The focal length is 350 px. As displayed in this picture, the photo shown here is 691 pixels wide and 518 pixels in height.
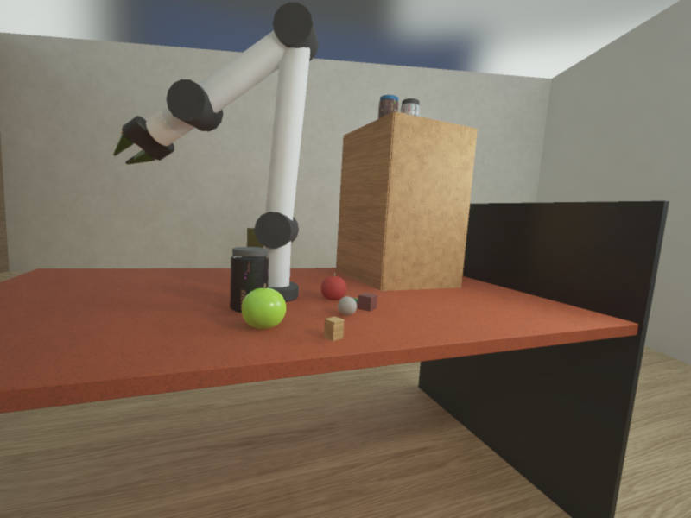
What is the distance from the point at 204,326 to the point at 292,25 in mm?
686

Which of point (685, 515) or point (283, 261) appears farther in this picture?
point (685, 515)

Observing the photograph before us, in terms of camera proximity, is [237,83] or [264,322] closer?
[264,322]

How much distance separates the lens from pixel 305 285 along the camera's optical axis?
1088mm

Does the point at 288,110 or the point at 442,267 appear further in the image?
the point at 442,267

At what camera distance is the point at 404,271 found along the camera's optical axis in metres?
1.096

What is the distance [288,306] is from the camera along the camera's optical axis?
2.723ft

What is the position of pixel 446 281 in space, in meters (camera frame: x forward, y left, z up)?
(1.171, -0.343, -0.077)

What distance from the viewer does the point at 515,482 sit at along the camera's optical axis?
114.4 cm

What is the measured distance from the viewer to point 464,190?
114.6 cm

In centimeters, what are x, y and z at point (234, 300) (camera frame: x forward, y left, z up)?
(75.3, 24.2, -8.9)

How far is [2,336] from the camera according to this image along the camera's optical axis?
558 mm

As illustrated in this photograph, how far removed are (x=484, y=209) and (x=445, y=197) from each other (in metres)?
0.313

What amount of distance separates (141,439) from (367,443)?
81.9 centimetres

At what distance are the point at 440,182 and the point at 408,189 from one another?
4.82 inches

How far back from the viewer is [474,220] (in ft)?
4.568

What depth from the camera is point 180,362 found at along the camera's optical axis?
504 millimetres
